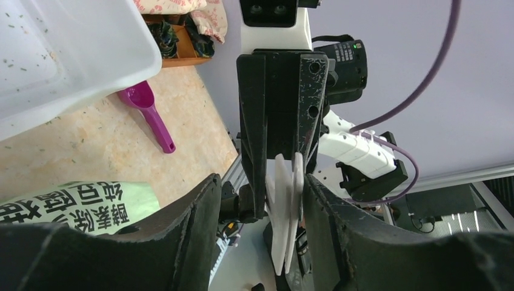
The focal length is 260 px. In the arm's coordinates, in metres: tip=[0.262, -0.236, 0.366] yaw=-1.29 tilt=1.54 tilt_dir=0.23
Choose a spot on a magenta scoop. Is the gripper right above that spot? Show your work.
Magenta scoop: pixel (136, 96)
Going straight down, the gripper lands: left of the picture
Gap right in the picture ~ 0.058 m
Gap up in the picture ~ 0.308 m
Picture right, in the arm's axes = (cos(yaw), sin(yaw)) = (cos(-1.29), sin(-1.29)) = (0.277, -0.961)
Picture up, in the arm's axes = (-sin(yaw), cos(yaw)) = (0.961, 0.277)
Move = gap right * picture right + gap up * picture up = 0.058 * (0.277, -0.961) + 0.308 * (0.961, 0.277) = (0.312, 0.030) m
Goal = tip + move = (0.262, -0.236) + (0.312, 0.030) = (0.574, -0.206) m
Distance to move = sqrt(0.312**2 + 0.030**2) = 0.313 m
Lined up (within 0.02 m)? 0.313 >= 0.02, so no
